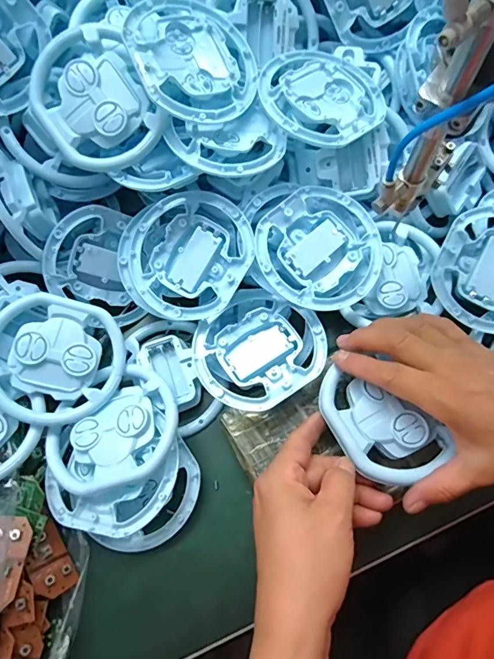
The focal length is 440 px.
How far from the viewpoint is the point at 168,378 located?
379 mm

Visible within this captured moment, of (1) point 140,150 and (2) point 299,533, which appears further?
(1) point 140,150

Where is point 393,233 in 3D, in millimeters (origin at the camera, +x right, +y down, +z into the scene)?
(129, -85, 389)

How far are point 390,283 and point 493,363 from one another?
4.43 inches

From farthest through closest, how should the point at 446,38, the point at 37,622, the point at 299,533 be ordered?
the point at 37,622 > the point at 299,533 > the point at 446,38

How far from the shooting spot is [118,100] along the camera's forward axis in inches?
13.21

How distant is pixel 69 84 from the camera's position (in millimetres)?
331

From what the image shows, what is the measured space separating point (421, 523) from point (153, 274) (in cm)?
29.2

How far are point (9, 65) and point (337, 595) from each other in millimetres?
425

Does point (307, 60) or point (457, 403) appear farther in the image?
point (307, 60)

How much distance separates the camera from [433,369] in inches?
11.30

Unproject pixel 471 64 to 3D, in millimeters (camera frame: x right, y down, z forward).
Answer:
(96, -113, 189)

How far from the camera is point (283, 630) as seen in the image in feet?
0.742

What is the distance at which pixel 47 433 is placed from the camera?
34.4 centimetres

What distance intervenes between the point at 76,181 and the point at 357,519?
1.133ft

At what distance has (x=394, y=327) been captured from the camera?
1.011 feet

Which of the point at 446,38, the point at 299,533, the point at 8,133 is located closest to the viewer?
the point at 446,38

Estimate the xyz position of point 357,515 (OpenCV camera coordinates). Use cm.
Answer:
(7.7, 13.0, 30.8)

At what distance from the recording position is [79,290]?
383 millimetres

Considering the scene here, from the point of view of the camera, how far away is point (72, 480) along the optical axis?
1.072 ft

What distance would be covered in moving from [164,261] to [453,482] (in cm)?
27.3

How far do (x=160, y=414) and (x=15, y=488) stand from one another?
0.384ft

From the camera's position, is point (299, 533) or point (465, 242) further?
point (465, 242)
